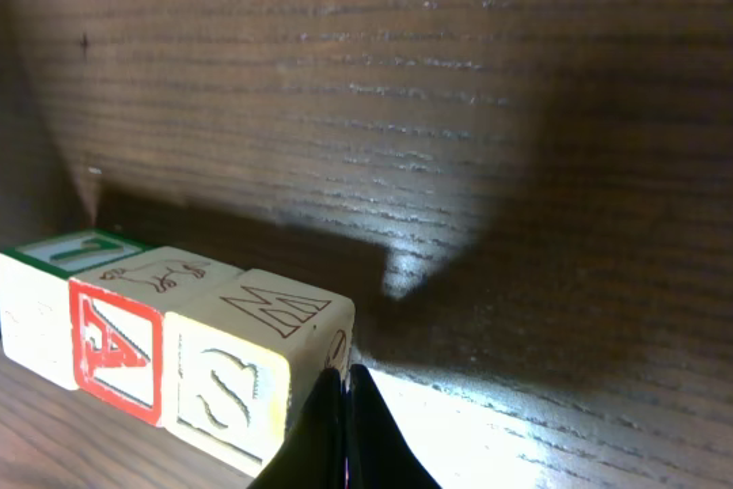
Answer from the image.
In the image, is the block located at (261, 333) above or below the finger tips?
Above.
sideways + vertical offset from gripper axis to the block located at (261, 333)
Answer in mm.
Left: 14 mm, then up: 20 mm.
